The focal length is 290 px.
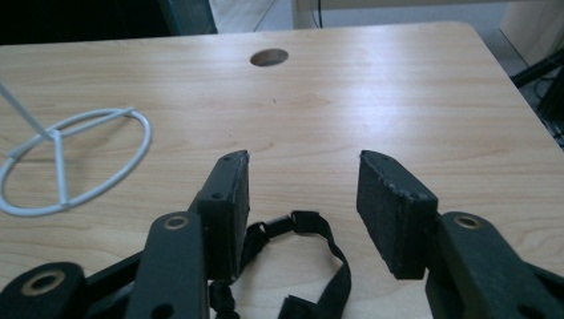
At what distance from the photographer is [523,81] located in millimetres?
1053

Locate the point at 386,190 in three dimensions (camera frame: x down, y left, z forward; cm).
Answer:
(0.9, -2.9, 8.1)

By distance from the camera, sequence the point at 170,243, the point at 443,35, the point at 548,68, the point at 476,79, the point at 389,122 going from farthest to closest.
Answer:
1. the point at 548,68
2. the point at 443,35
3. the point at 476,79
4. the point at 389,122
5. the point at 170,243

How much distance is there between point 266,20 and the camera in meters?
2.190

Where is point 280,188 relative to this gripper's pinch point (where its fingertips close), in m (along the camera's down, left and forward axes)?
(0.015, 0.010, 0.102)

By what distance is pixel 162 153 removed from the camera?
258 mm

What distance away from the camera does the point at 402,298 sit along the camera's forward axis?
0.500 feet

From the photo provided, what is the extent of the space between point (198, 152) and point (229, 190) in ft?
0.609

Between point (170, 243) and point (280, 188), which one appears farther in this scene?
point (280, 188)

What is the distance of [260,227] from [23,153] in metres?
0.265

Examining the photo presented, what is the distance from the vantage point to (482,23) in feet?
5.658

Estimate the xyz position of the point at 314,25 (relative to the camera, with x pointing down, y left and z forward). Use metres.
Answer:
(-0.685, -0.171, 1.481)

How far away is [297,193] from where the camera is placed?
0.209 m

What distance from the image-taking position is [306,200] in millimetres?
204

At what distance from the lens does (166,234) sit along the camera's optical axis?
0.214 ft

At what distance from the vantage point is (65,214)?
221 millimetres

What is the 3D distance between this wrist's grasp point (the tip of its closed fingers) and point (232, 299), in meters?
0.070

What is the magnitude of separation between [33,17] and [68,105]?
111.2 cm

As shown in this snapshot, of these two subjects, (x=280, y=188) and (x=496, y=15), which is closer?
(x=280, y=188)

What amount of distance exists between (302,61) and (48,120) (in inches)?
11.68

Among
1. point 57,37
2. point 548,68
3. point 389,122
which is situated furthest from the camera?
point 57,37

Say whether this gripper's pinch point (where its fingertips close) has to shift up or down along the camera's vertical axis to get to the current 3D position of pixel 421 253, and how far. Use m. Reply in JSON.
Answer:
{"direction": "down", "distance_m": 0.018}

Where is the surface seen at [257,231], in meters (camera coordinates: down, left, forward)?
(0.044, 0.014, 0.175)

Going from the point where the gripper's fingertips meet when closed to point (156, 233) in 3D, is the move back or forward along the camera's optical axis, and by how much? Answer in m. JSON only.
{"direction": "back", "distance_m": 0.047}

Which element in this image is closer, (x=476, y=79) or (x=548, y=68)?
(x=476, y=79)

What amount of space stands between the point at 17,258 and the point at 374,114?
29.3cm

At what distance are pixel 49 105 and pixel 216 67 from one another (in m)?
0.205
